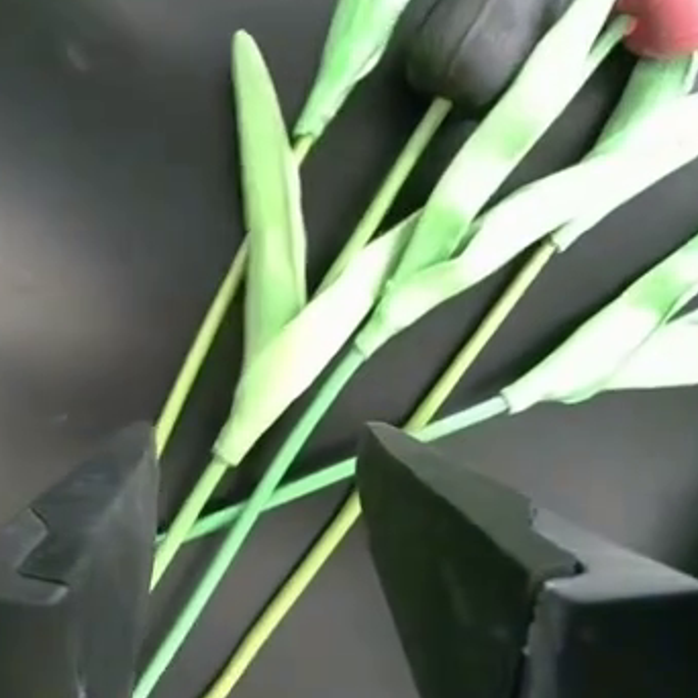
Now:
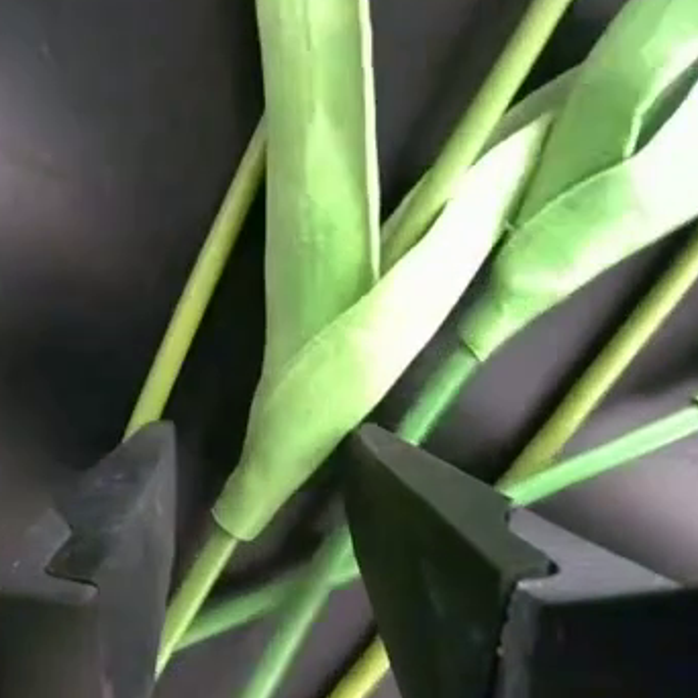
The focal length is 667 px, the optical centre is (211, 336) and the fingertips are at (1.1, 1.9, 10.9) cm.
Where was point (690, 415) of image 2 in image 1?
[496, 402]
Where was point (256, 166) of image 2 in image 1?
[242, 263]
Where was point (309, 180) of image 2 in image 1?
[266, 261]
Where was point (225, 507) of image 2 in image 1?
[220, 446]
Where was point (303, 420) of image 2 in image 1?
[266, 392]
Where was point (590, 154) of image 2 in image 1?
[434, 249]
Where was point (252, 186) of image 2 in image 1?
[240, 273]
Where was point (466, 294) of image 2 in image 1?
[361, 324]
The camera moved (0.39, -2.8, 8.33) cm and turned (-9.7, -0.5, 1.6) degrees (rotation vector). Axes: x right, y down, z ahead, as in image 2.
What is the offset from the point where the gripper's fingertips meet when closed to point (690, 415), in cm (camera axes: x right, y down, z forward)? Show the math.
Same point in image 1: (496, 402)
Lens distortion: small
Corrected for the turn = (496, 402) rotated by (9.7, 0.5, -1.6) degrees = (503, 281)
Parallax in x = 503 - 690 = -187 px
Pixels from centre = 503 - 211 = 292 px
Depth = (focal length * move right - pixels from centre * move ahead) / parallax = (667 * 0.39 - 292 * 8.33) / (-187) = (260.13 - 2432.36) / (-187) = -2172.23 / (-187) = 11.6 cm
Right of the camera = (x - centre x) * depth / focal length = (690 - 211) * 11.6 / 667 = 8.3 cm
Down from the camera = (y - centre y) * depth / focal length = (415 - 336) * 11.6 / 667 = 1.4 cm
From the fingertips = (right, down, depth) - fingertips = (8.3, 1.4, 11.6) - (1.1, 1.9, 10.9) = (7.2, -0.5, 0.7) cm
Is that point where the fingertips would close? no
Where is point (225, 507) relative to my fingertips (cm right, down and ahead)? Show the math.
Same point in image 1: (220, 446)
Lens distortion: small
Corrected for the turn = (220, 446) rotated by (9.7, 0.5, -1.6) degrees = (227, 332)
Parallax in y = 332 - 507 = -175 px
Pixels from centre = 332 - 336 = -4 px
Depth = (focal length * move down - pixels from centre * move ahead) / parallax = (667 * (-2.8) - (-4) * 8.33) / (-175) = (-1867.6 - (-33.32)) / (-175) = -1834.28 / (-175) = 10.5 cm
Right of the camera = (x - centre x) * depth / focal length = (225 - 211) * 10.5 / 667 = 0.2 cm
Down from the camera = (y - centre y) * depth / focal length = (507 - 336) * 10.5 / 667 = 2.7 cm
From the fingertips = (right, down, depth) - fingertips = (0.2, 2.7, 10.5) - (1.1, 1.9, 10.9) = (-0.9, 0.8, -0.4) cm
Is that point where the fingertips would close? yes
